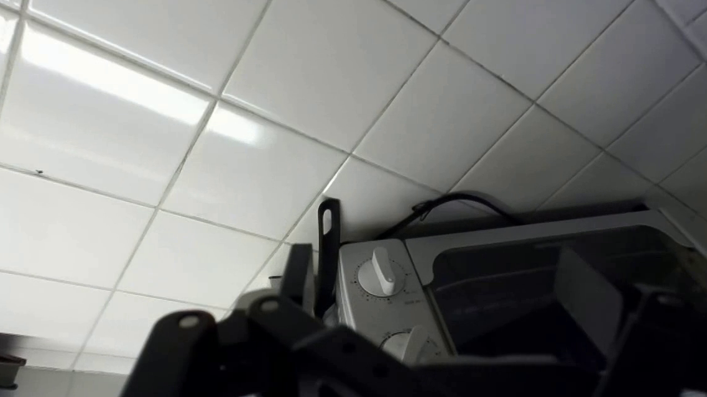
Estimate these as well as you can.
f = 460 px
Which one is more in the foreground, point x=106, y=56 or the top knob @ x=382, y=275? point x=106, y=56
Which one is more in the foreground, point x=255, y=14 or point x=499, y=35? point x=255, y=14
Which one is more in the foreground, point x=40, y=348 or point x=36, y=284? point x=36, y=284
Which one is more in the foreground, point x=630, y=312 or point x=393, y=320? point x=630, y=312
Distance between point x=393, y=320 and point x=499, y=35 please 233 mm
